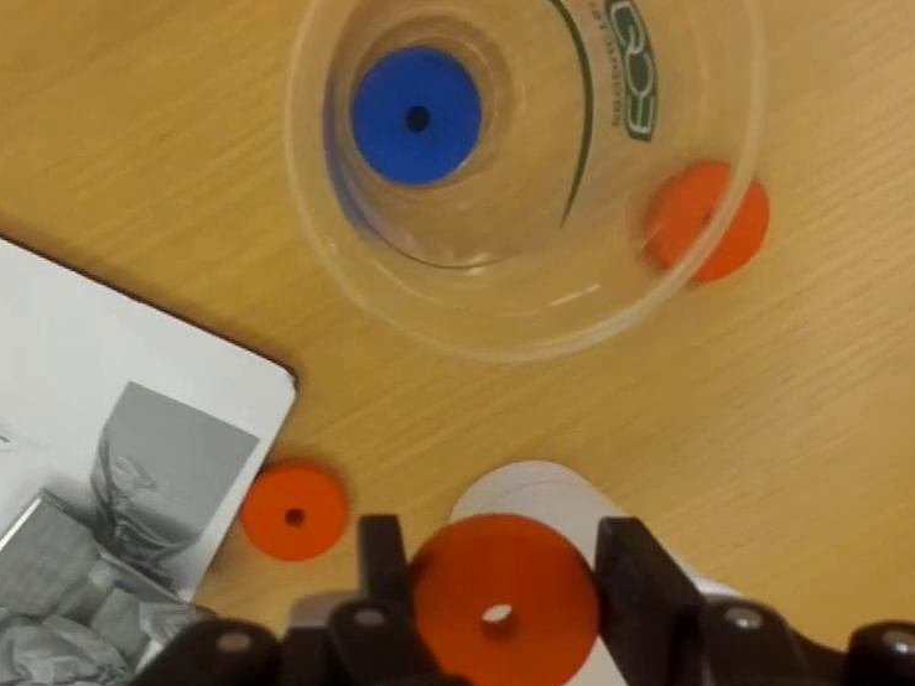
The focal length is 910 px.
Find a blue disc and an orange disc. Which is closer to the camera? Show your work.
Blue disc: at (414, 107), depth ≈ 26.5 cm
Orange disc: at (502, 580), depth ≈ 16.2 cm
Comparison: 16.2 < 26.5
Closer to the camera: orange disc
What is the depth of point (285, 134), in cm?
27.2
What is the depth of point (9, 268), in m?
0.278
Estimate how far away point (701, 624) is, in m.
0.126
